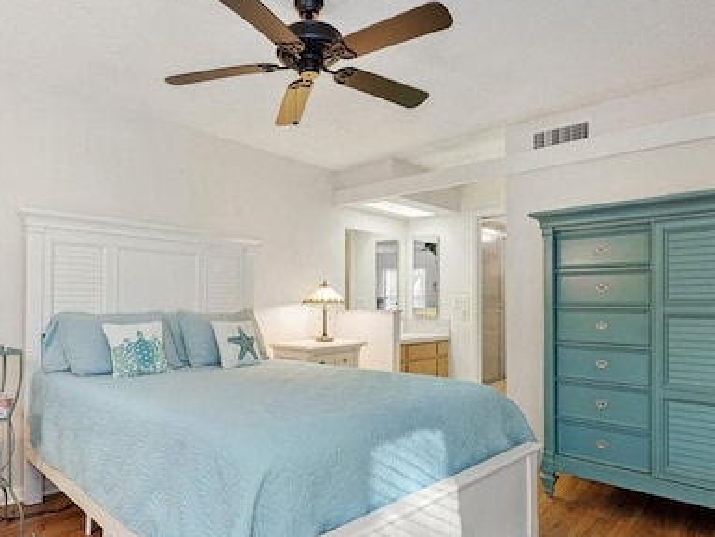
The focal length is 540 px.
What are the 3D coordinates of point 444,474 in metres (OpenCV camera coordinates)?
(0.32, 0.79, 2.08)

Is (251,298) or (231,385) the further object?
(251,298)

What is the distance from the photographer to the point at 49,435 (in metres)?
2.58

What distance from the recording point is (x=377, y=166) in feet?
16.7

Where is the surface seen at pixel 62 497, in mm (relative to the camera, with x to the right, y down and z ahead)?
(-1781, 1377, 3005)

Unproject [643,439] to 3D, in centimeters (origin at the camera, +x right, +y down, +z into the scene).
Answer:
(151, 93, 305)

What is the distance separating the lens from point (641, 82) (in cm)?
348

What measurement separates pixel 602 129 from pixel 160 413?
10.8 feet

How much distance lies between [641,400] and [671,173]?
4.61 feet

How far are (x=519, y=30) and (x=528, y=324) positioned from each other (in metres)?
2.06

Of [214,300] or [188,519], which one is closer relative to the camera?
[188,519]

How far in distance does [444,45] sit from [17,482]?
3387 mm

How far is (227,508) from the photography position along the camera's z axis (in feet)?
4.84

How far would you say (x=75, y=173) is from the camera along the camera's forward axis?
3.27 meters

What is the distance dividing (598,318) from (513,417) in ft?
3.28

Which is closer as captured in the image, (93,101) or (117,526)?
(117,526)

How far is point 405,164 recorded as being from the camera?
206 inches

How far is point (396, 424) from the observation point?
196cm

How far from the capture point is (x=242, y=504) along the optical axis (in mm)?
1428

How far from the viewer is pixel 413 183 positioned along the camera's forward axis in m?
4.75

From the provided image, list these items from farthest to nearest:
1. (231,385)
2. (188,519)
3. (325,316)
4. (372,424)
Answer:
(325,316), (231,385), (372,424), (188,519)

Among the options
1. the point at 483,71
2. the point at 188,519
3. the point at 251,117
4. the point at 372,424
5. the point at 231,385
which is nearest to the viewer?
the point at 188,519

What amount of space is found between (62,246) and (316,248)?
2.44 m
